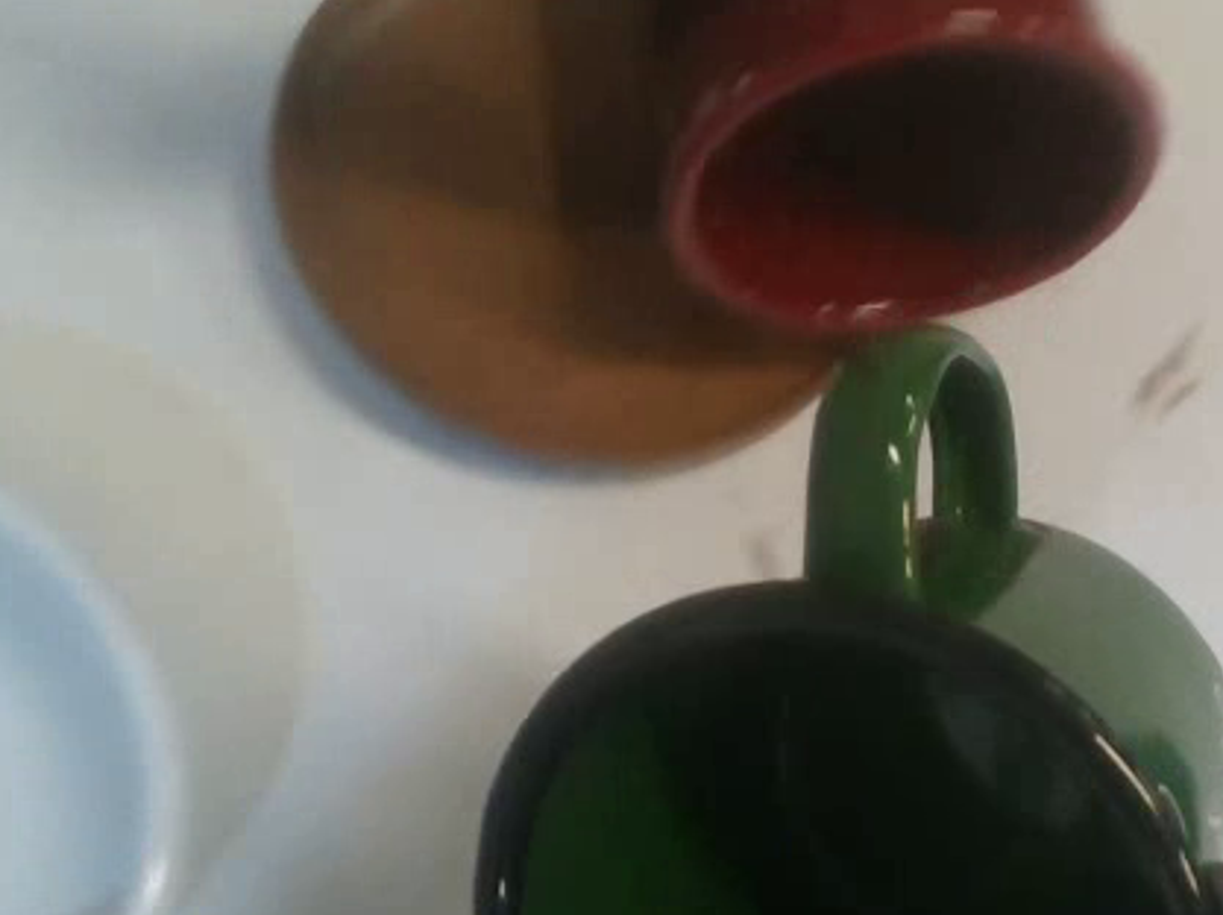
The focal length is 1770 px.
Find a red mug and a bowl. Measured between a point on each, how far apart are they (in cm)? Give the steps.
Red mug: at (901, 130), depth: about 39.9 cm
Bowl: at (21, 816), depth: about 38.5 cm
Gap in the image plane: about 24.3 cm
Depth gap = 39.9 - 38.5 = 1.4 cm
Straight-line distance = sqrt(gap in the image plane^2 + depth gap^2) = sqrt(24.3^2 + 1.4^2) = 24.3 cm
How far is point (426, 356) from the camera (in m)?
0.403
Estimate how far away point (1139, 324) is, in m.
0.441
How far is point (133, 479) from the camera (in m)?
0.407
